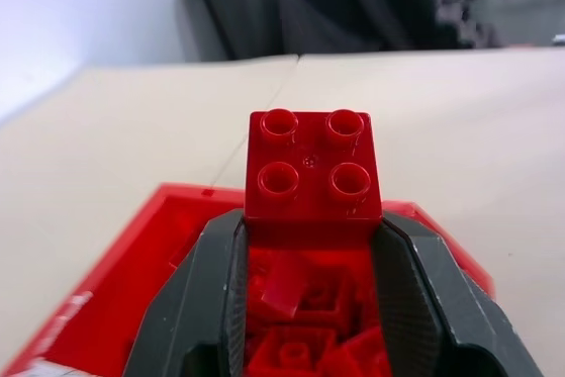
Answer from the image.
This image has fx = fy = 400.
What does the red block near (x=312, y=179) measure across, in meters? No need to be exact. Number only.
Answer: 0.03
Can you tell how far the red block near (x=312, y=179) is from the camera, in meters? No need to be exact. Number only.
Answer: 0.10
